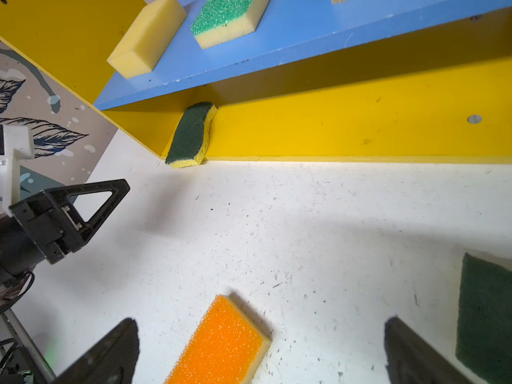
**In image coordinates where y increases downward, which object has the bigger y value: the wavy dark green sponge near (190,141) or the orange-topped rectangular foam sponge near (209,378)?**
the orange-topped rectangular foam sponge

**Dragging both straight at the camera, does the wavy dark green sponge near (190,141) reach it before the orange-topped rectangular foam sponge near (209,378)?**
no

